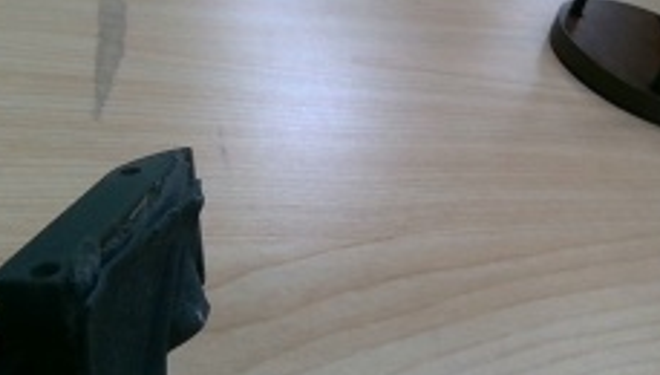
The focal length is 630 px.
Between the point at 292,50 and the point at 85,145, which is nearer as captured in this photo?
the point at 85,145

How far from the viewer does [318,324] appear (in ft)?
0.50

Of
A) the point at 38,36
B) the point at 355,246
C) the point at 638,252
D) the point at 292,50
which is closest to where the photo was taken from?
the point at 355,246

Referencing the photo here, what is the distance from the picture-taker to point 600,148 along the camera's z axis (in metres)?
0.24

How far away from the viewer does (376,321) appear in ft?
0.51

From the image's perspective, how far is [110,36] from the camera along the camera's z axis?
224 mm

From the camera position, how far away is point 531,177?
0.21 metres

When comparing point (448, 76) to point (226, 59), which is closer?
point (226, 59)

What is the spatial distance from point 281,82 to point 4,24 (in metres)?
0.09

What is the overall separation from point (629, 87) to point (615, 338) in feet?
0.45

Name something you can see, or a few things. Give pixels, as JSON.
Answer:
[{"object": "dark wire cup holder", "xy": [641, 59]}]

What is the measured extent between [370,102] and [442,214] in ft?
0.19

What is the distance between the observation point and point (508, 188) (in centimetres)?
20.5

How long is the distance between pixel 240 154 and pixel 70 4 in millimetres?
96

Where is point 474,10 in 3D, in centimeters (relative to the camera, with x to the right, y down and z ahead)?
(7.2, -8.9, 30.7)

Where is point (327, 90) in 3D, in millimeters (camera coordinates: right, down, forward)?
(-1, -35, 226)

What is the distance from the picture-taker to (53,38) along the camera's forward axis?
216mm

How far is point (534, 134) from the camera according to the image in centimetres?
23.4
